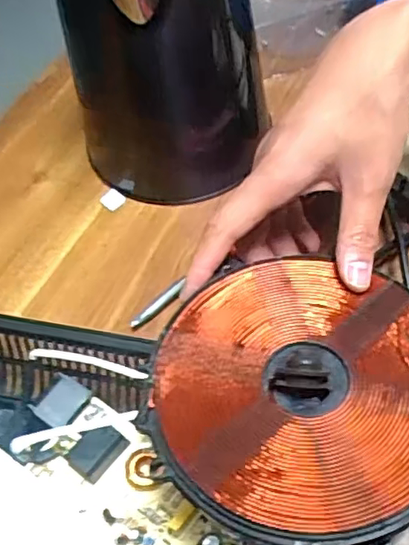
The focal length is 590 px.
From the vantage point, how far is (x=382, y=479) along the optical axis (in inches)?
10.03

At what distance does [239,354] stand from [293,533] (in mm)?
94

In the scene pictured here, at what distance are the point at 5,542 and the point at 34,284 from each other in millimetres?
184

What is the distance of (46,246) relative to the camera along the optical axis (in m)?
0.446

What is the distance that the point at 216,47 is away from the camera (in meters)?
0.426

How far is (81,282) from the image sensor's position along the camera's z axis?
1.393ft

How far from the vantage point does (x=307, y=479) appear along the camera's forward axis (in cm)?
25.9

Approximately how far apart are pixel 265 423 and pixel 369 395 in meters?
0.054

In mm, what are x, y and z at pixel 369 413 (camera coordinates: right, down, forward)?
(80, 68, 276)

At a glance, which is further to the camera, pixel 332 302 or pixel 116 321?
pixel 116 321

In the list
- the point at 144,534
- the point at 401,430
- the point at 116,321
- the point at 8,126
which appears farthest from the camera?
the point at 8,126

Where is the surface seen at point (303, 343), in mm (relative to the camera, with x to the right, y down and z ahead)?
(52, 37, 305)

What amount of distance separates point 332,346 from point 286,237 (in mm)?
102

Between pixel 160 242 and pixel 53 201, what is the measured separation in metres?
0.097

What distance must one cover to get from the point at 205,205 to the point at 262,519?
0.255 metres

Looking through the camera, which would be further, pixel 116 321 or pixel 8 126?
pixel 8 126

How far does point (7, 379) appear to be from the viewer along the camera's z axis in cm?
36.5

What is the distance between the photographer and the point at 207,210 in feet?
1.460

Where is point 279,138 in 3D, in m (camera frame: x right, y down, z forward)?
(0.040, -0.070, 0.322)

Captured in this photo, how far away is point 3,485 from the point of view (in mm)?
314

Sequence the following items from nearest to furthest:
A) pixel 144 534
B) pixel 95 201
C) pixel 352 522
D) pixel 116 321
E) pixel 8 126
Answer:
1. pixel 352 522
2. pixel 144 534
3. pixel 116 321
4. pixel 95 201
5. pixel 8 126

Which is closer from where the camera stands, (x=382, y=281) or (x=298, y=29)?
(x=382, y=281)

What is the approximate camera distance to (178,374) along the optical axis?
11.74 inches
